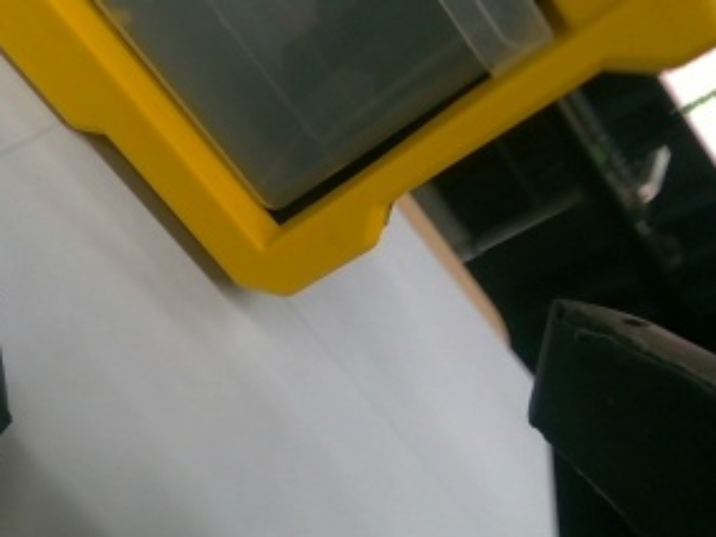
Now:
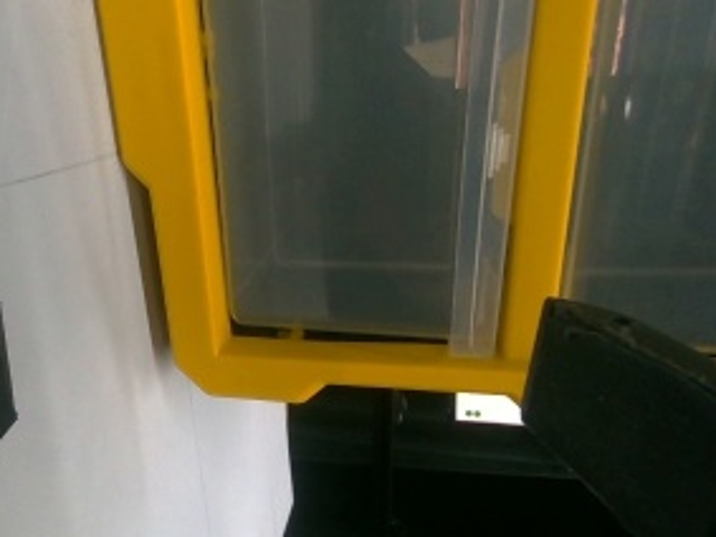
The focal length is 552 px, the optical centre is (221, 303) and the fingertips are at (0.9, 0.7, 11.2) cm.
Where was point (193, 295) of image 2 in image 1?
[205, 204]
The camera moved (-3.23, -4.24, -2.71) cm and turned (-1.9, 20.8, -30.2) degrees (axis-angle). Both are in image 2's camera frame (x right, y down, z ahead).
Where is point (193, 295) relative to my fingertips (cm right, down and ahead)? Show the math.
Match in image 1: (205, 204)
Lens distortion: small
Corrected for the turn = (205, 204) rotated by (1.9, -20.8, 30.2) degrees = (65, 131)
Shift in y = 131 − 295 = -164 px
Pixels from centre = 131 − 303 = -172 px
Depth = (focal length × move down − pixels from centre × move ahead) / shift = (552 × (-4.24) − (-172) × (-2.71)) / (-164) = (-2340.48 − 466.12) / (-164) = -2806.6 / (-164) = 17.1 cm
Right of the camera = (x − centre x) × depth / focal length = (193 − 221) × 17.1 / 552 = -0.9 cm
Down from the camera = (y − centre y) × depth / focal length = (295 − 303) × 17.1 / 552 = -0.2 cm
Offset = (right, down, depth) − fingertips = (-0.9, -0.2, 17.1) − (0.9, 0.7, 11.2) = (-1.8, -0.9, 5.9) cm
Between the fingers? no
